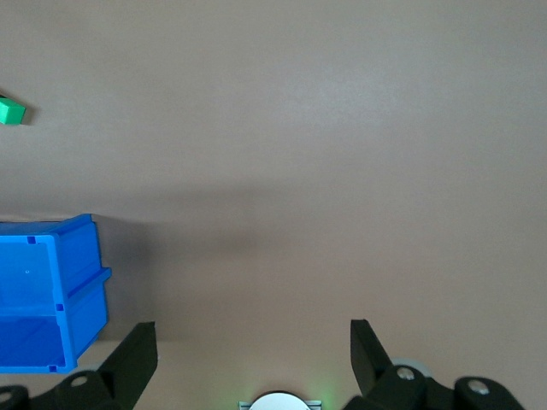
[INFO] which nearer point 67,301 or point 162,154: point 67,301
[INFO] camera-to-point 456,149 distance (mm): 602
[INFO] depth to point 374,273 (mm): 659
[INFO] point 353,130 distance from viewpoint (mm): 603
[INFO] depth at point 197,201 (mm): 643
